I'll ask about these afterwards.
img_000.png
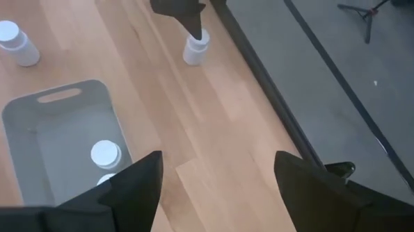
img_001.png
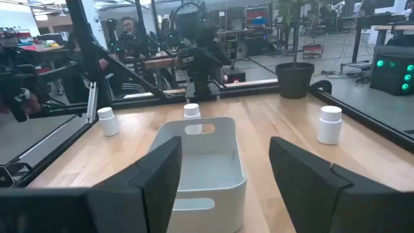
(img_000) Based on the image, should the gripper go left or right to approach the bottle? left
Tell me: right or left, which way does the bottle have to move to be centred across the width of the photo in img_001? left
